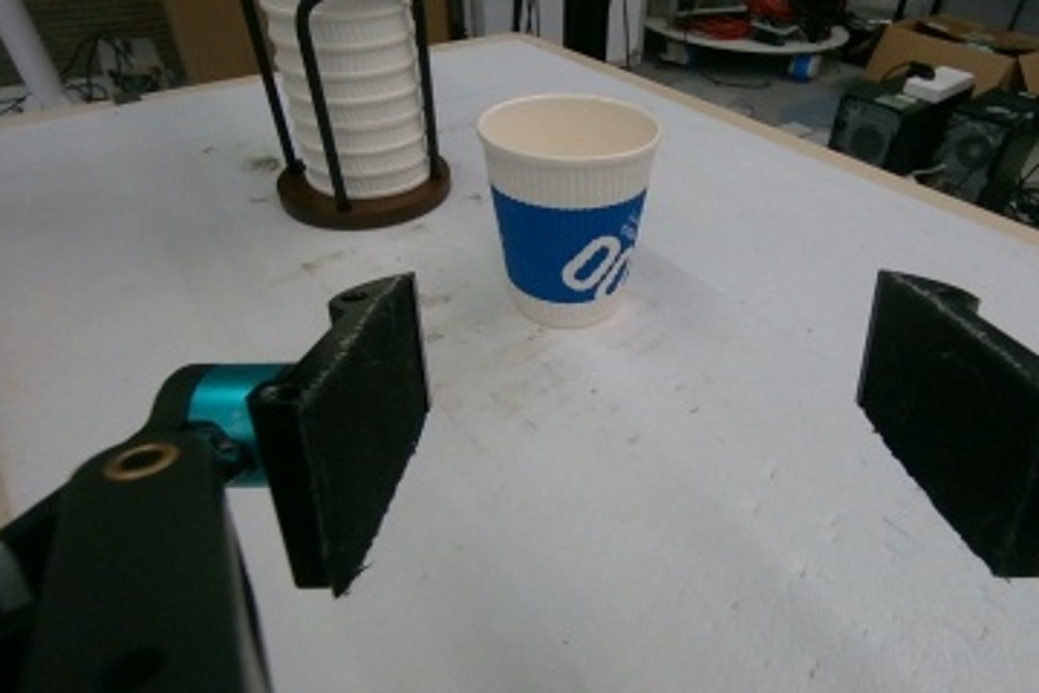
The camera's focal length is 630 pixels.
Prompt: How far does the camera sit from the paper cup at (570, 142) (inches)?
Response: 12.3 in

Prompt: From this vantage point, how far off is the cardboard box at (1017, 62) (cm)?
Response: 207.0 cm

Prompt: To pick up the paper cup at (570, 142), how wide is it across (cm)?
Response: 6.4 cm

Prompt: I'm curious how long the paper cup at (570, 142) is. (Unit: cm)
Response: 11.1 cm

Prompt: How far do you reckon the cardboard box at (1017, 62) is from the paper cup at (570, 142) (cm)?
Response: 241.2 cm

